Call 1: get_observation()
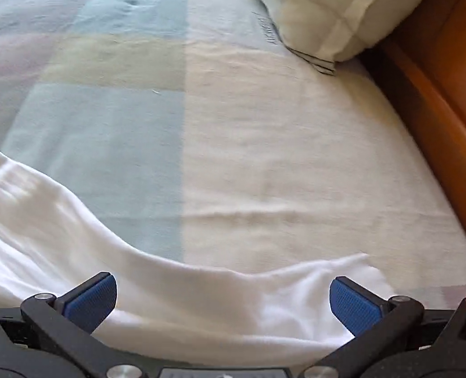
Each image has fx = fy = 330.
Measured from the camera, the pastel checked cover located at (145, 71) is 36.2 cm away.
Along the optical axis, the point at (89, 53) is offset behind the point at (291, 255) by 11.6 cm.
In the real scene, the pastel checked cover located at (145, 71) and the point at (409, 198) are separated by 32.8 cm, point to point.
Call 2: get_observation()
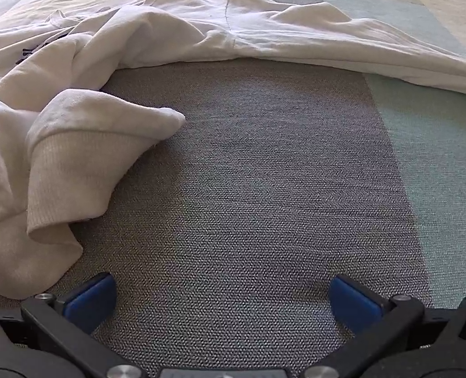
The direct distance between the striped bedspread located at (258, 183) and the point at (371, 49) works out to 15.2 cm.
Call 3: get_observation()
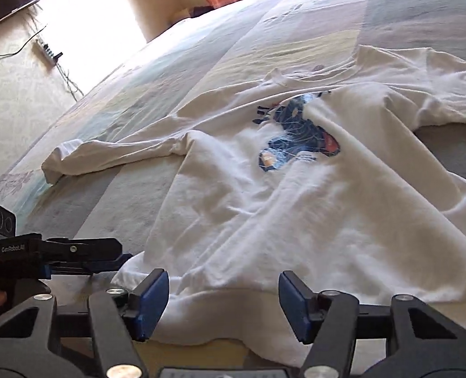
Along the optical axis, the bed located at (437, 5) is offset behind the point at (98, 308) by 42.6 cm.
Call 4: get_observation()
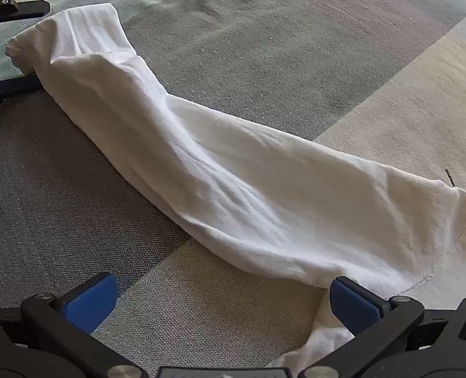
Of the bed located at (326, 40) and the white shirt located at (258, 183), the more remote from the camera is the bed.
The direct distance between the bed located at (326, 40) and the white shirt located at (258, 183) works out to 16.9 cm.
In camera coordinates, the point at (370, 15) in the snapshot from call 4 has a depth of 30.5 cm.
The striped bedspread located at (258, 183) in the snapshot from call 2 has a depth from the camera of 18.5 cm.
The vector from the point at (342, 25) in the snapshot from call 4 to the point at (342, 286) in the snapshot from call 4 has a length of 27.8 cm.
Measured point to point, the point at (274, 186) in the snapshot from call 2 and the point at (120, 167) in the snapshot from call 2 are 8.4 cm apart.
